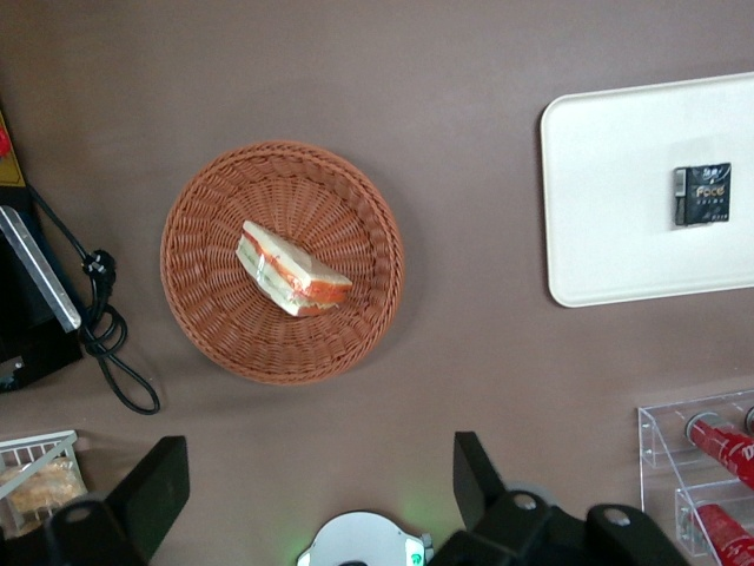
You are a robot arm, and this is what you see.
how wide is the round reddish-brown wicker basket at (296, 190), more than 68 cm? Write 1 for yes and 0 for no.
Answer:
0
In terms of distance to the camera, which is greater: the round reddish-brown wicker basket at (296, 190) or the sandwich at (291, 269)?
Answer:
The round reddish-brown wicker basket is the farther one.
